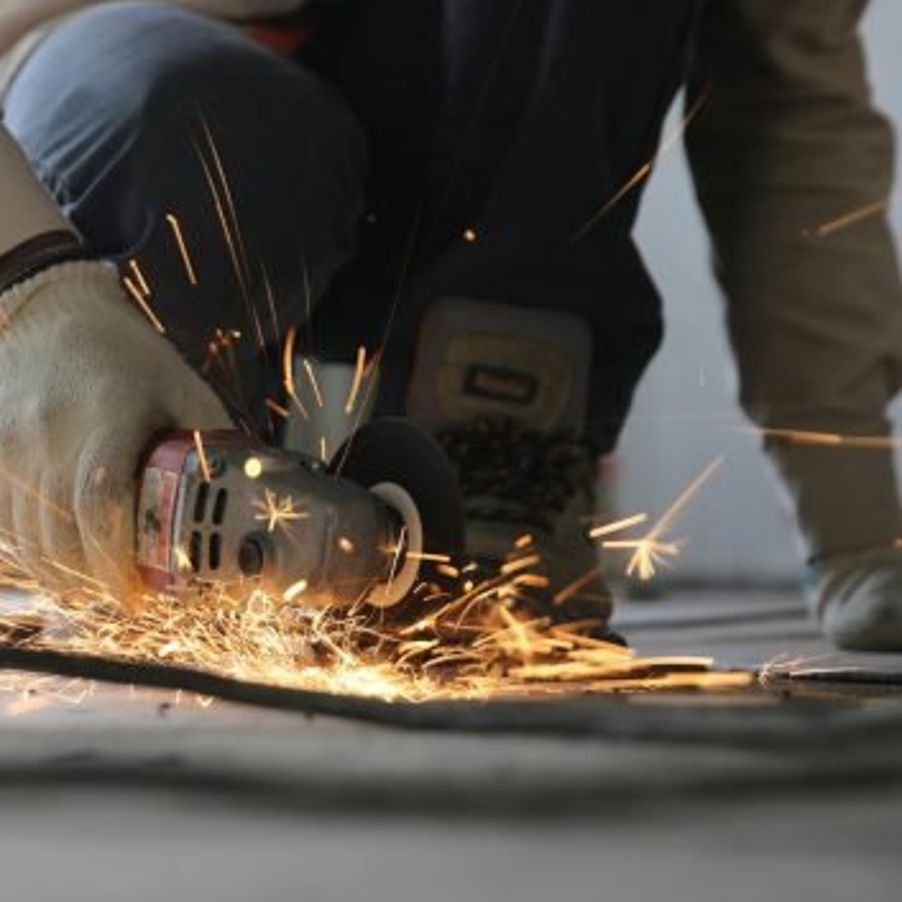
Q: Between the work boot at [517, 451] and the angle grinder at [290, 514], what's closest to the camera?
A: angle grinder
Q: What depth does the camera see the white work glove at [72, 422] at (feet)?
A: 3.7
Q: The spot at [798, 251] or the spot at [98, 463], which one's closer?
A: spot at [98, 463]
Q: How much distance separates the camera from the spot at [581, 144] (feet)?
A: 4.1
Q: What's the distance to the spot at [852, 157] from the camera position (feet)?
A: 4.7
